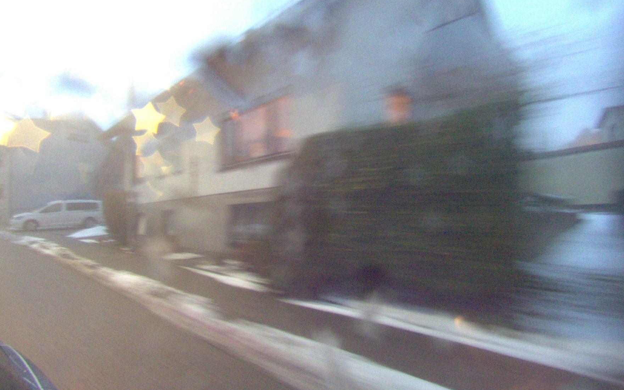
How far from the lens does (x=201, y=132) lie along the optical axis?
1039 cm

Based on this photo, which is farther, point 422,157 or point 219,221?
point 219,221

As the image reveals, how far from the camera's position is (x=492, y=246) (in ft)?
11.3

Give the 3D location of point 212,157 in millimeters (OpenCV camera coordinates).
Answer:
(-2782, -1006, 9889)

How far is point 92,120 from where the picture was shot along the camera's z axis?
35088 millimetres

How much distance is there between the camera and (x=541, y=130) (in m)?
3.24

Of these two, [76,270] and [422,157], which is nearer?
[422,157]

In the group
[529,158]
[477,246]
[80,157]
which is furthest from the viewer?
[80,157]

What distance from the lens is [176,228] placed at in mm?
11597

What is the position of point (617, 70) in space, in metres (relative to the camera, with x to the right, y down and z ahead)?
(2.81, -1.11, 3.26)

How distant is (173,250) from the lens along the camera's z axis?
10168mm

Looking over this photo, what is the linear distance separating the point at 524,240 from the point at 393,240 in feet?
4.43

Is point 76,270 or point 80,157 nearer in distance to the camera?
point 76,270

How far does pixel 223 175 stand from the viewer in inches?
372

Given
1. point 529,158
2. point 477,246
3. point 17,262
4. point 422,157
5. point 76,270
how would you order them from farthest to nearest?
1. point 17,262
2. point 76,270
3. point 422,157
4. point 477,246
5. point 529,158

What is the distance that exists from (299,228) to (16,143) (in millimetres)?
34970

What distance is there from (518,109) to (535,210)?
0.94m

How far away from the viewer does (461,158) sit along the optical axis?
3.68 meters

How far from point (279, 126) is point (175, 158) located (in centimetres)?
508

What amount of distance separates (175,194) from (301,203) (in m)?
7.58

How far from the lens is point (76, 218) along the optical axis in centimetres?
2222

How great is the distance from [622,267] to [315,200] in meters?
4.04

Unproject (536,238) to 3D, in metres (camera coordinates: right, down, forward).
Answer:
(2.06, 0.39, 3.26)
